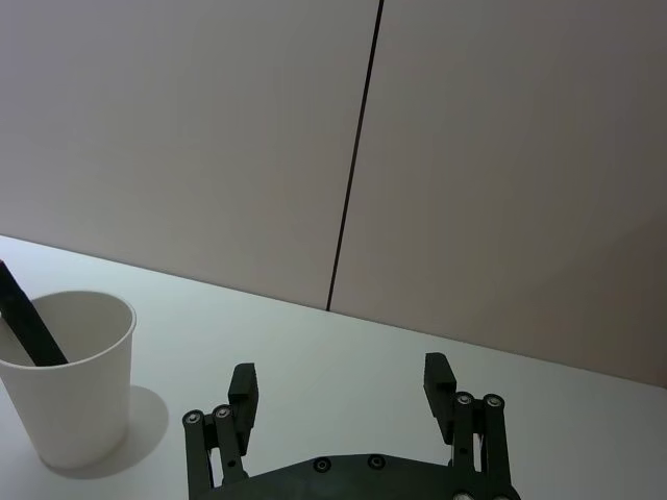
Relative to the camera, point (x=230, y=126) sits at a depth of 0.453 m.
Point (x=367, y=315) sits 0.523 m from the camera.
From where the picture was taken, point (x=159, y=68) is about 0.439 m away.
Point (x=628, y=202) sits 0.393 m from the camera.
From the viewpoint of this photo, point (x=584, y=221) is 0.412 m away.
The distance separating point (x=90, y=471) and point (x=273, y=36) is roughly 0.411 m.
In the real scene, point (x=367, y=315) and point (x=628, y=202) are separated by 0.303 m, point to point.
